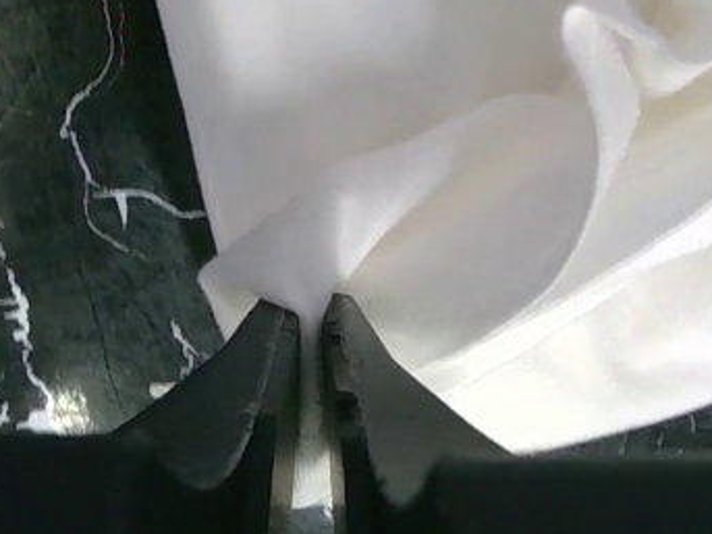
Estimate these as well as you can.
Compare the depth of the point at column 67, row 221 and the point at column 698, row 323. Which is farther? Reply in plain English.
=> That's the point at column 698, row 323.
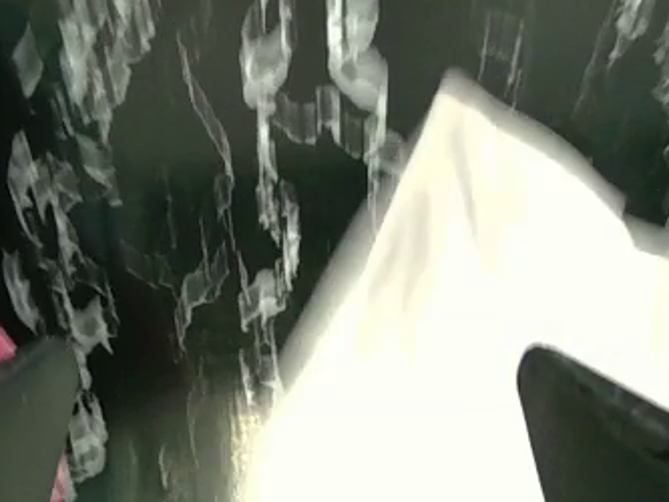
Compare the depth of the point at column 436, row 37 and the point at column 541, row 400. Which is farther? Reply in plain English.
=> That's the point at column 436, row 37.
